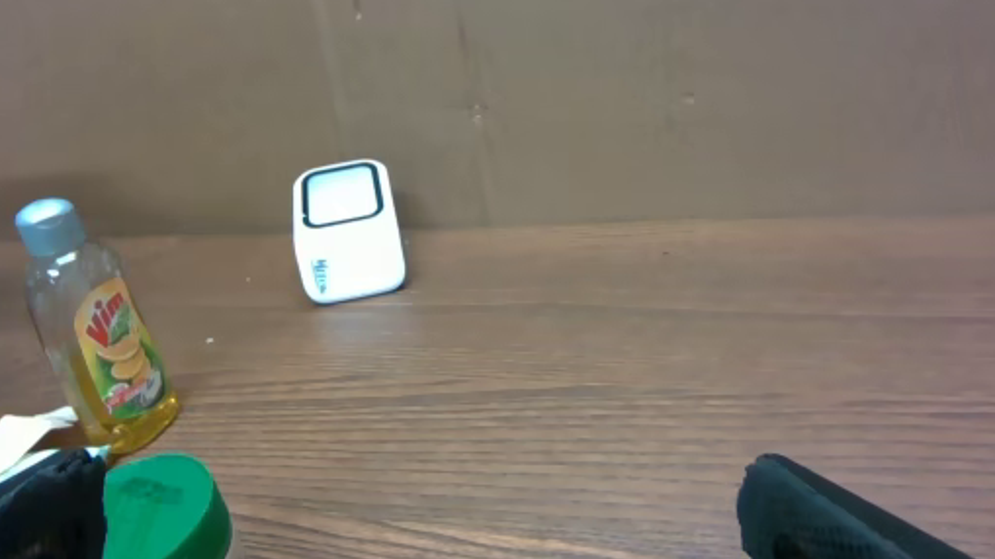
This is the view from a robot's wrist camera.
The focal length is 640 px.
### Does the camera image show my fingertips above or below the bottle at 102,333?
In the camera image, the fingertips are below the bottle at 102,333.

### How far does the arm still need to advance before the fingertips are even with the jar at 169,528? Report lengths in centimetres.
Still 9.8 cm.

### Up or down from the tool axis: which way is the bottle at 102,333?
Move the gripper down.

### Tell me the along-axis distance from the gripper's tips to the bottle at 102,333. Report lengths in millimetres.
252 mm from the fingertips.

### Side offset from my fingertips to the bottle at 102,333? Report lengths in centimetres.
Probably 20.4 cm left.

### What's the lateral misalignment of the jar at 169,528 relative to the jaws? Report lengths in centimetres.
That's 10.1 cm left.

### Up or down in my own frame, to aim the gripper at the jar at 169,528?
Go down.

